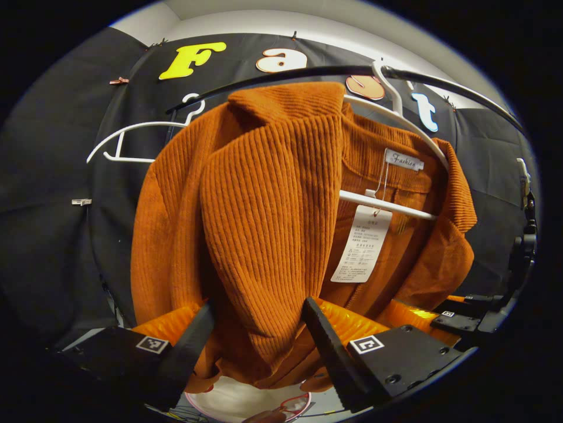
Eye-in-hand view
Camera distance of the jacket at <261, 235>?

approx. 9.6 centimetres

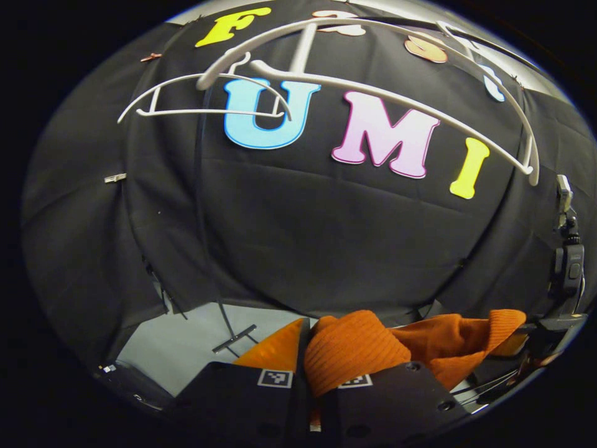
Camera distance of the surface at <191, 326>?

approx. 90.6 centimetres

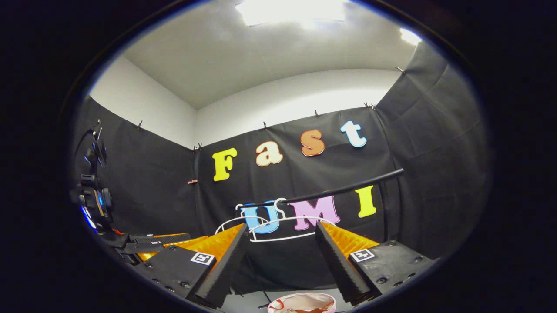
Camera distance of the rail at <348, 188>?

approx. 33.4 centimetres

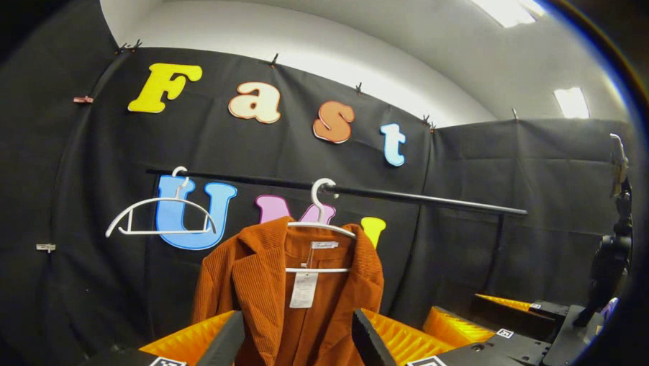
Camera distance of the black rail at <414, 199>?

approx. 37.5 centimetres

